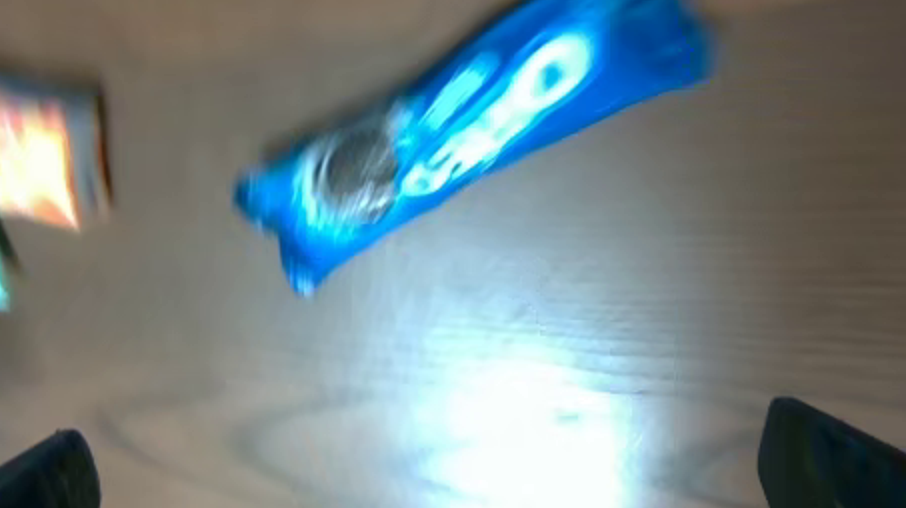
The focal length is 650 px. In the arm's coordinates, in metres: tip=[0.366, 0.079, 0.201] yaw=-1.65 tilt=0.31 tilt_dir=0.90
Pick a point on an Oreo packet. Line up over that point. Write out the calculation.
Oreo packet: at (467, 101)
Going straight down, the gripper lands at: (535, 191)
Offset right in the picture ~ -0.027 m
Offset up in the picture ~ 0.041 m
Picture right, in the arm's axes = (cos(yaw), sin(yaw)) = (cos(-1.65), sin(-1.65)) = (-0.079, -0.997)
Picture up, in the arm's axes = (-sin(yaw), cos(yaw)) = (0.997, -0.079)
Move = offset right * picture right + offset up * picture up = -0.027 * (-0.079, -0.997) + 0.041 * (0.997, -0.079) = (0.043, 0.024) m
Target = tip + move = (0.366, 0.079) + (0.043, 0.024) = (0.409, 0.103) m
Distance to move = sqrt(0.043**2 + 0.024**2) = 0.049 m
Lined up before the move (within 0.02 m)? 0.049 >= 0.02, so no
